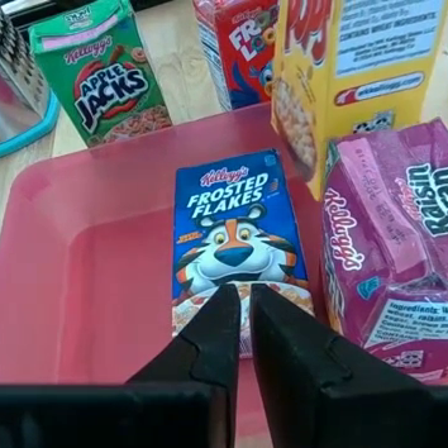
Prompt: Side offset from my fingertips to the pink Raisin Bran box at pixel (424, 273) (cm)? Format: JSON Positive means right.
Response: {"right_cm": 5.5}

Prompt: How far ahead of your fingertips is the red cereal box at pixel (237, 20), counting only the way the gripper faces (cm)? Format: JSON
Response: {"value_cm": 18.0}

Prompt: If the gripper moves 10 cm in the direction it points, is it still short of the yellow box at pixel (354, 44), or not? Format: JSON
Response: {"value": false}

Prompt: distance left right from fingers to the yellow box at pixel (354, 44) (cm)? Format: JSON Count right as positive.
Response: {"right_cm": 4.3}

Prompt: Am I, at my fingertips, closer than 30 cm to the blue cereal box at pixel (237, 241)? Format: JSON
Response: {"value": true}

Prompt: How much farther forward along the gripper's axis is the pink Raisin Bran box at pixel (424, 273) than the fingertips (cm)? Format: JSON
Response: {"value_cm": 1.1}

